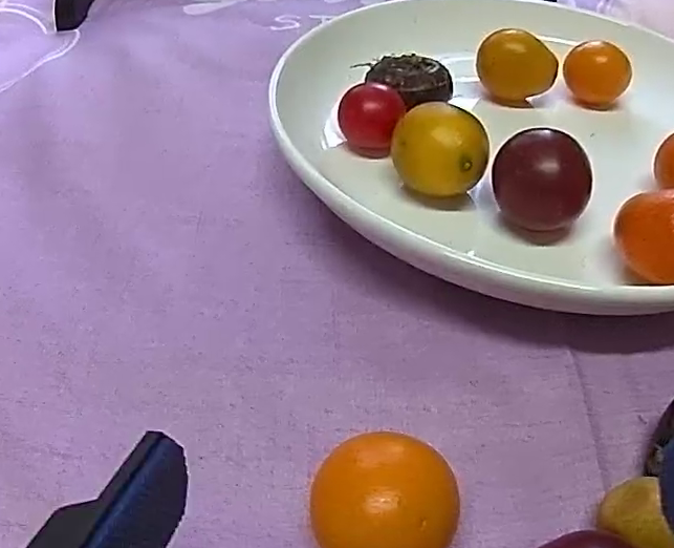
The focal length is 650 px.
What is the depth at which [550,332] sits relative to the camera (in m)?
0.212

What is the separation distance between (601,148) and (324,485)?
21.9 cm

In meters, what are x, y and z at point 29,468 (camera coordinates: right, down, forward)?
(-0.095, 0.058, 0.175)

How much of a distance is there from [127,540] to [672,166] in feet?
0.777

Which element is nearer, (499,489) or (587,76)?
(499,489)

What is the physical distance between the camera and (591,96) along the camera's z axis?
0.307 metres

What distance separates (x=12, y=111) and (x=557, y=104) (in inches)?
11.49

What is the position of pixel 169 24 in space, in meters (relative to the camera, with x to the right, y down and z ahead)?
(-0.111, -0.158, 0.385)

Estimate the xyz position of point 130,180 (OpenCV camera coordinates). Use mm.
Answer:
(-91, -40, 272)

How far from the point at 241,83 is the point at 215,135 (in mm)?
47

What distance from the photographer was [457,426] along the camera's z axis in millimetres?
188

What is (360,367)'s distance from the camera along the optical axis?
20.4 centimetres

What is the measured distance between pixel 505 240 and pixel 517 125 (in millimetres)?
89

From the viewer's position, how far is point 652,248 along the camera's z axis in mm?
196

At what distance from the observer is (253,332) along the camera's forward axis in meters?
0.215

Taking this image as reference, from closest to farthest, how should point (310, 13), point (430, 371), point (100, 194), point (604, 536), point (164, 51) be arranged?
point (604, 536) → point (430, 371) → point (100, 194) → point (164, 51) → point (310, 13)

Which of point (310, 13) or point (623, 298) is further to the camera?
point (310, 13)

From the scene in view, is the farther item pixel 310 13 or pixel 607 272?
pixel 310 13

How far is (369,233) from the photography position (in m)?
0.206

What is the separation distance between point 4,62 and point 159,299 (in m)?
0.244

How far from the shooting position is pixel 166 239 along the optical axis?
0.246 meters

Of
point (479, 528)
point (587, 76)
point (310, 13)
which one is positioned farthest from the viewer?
point (310, 13)

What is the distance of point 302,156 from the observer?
226 mm
